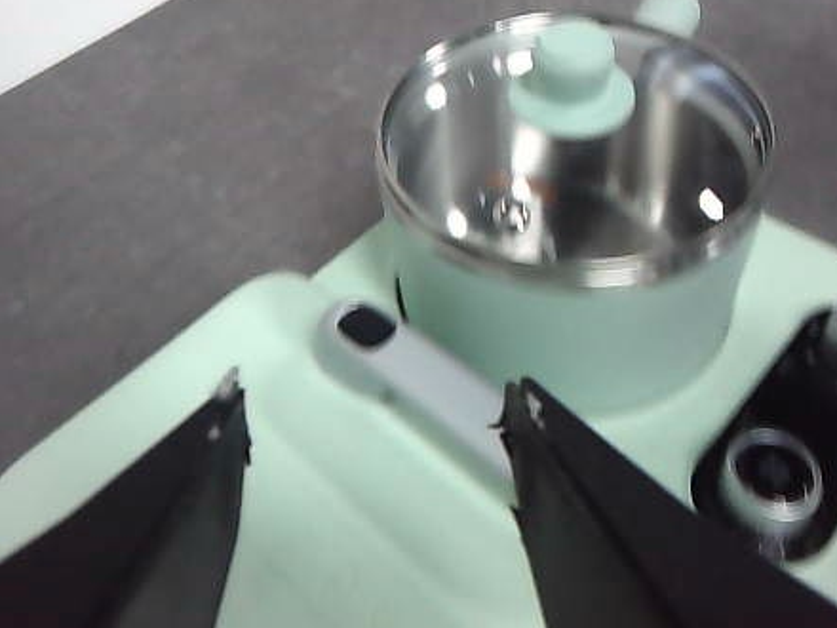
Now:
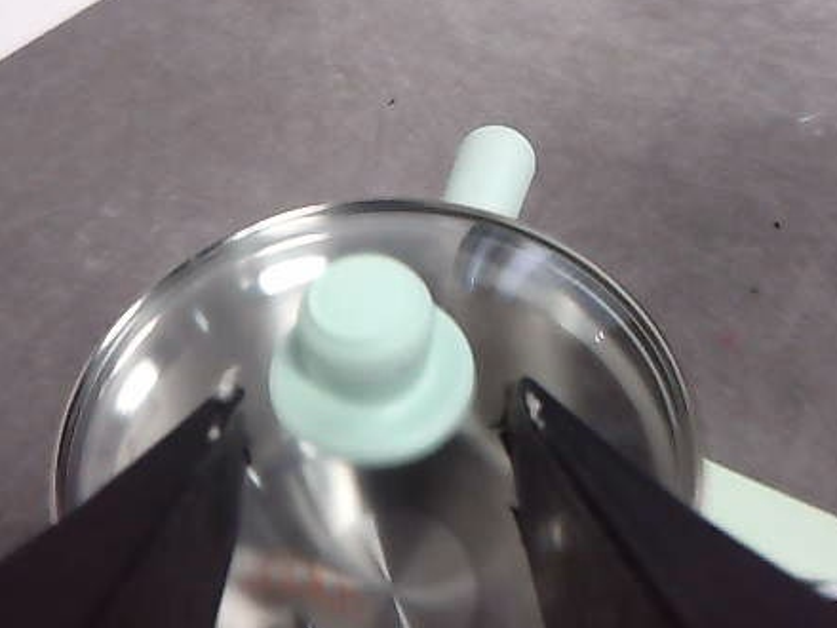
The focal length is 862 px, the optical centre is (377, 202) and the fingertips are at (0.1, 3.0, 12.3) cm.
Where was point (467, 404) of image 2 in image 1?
[625, 115]
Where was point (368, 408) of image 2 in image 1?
[566, 107]
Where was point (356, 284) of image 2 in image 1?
[570, 34]
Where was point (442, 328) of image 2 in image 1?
[617, 72]
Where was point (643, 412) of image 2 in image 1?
[743, 152]
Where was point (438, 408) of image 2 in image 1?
[608, 112]
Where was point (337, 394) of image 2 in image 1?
[549, 99]
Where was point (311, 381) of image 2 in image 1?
[534, 92]
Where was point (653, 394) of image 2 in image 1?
[751, 140]
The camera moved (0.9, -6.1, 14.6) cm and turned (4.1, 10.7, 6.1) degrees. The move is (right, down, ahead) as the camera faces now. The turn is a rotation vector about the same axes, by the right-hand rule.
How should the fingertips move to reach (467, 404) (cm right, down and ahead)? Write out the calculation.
Same point in image 1: (625, 115)
Lens distortion: small
With the camera's turn undone = (625, 115) rotated by (-4.1, -10.7, -6.1) degrees = (450, 162)
Shift in y = 162 − 404 = -242 px
Pixels from centre = 162 − 202 = -40 px
Depth = (focal length × move down − pixels from centre × move ahead) ÷ shift = (862 × (-6.1) − (-40) × 14.6) ÷ (-242) = (-5258.2 − (-584)) ÷ (-242) = -4674.2 ÷ (-242) = 19.3 cm
Right of the camera = (x − centre x) × depth ÷ focal length = (467 − 377) × 19.3 ÷ 862 = 2.0 cm
Down from the camera = (y − centre y) × depth ÷ focal length = (404 − 202) × 19.3 ÷ 862 = 4.5 cm
Offset = (right, down, depth) − fingertips = (2.0, 4.5, 19.3) − (0.1, 3.0, 12.3) = (1.9, 1.5, 7.0) cm
Between the fingers? no
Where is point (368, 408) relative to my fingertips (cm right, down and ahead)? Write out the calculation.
Same point in image 1: (566, 107)
Lens distortion: small
With the camera's turn undone = (566, 107) rotated by (-4.1, -10.7, -6.1) degrees = (394, 160)
Shift in y = 160 − 408 = -248 px
Pixels from centre = 160 − 202 = -42 px
Depth = (focal length × move down − pixels from centre × move ahead) ÷ shift = (862 × (-6.1) − (-42) × 14.6) ÷ (-248) = (-5258.2 − (-613.2)) ÷ (-248) = -4645 ÷ (-248) = 18.7 cm
Right of the camera = (x − centre x) × depth ÷ focal length = (368 − 377) × 18.7 ÷ 862 = -0.2 cm
Down from the camera = (y − centre y) × depth ÷ focal length = (408 − 202) × 18.7 ÷ 862 = 4.5 cm
Offset = (right, down, depth) − fingertips = (-0.2, 4.5, 18.7) − (0.1, 3.0, 12.3) = (-0.3, 1.5, 6.4) cm
Between the fingers? no
